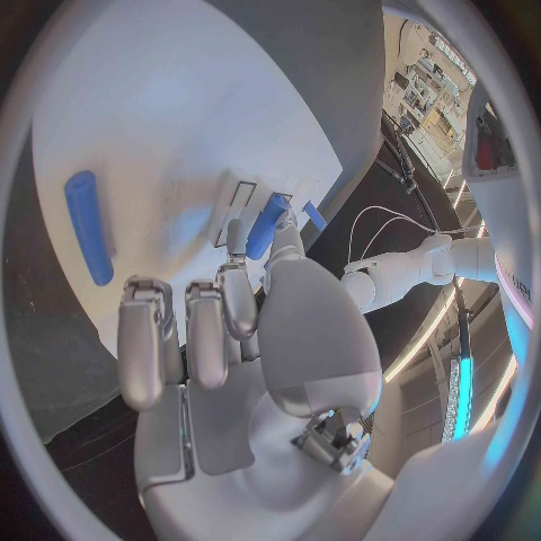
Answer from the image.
Q: Please report the distance between the lens and the point at x=357, y=200. Answer in inches. A rough figure will do.
A: 23
Q: Given the point at x=301, y=165 and the point at x=382, y=220, return the one farther from the camera.
A: point at x=382, y=220
Q: Out of the point at x=303, y=186 and the point at x=218, y=109, which is closer in?
A: point at x=218, y=109
Q: Depth reading at the point at x=381, y=185? Answer in inches. A rough figure will do.
A: 20
